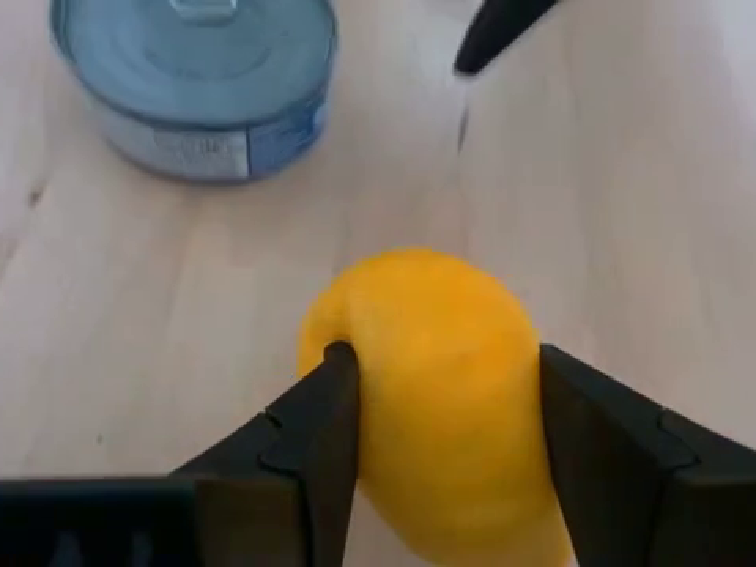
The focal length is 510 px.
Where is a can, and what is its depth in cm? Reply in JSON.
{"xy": [205, 71], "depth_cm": 15.4}
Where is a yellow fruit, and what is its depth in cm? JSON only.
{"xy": [432, 322], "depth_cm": 9.9}
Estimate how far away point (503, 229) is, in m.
0.191
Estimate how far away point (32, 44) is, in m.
0.181
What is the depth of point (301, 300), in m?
0.162
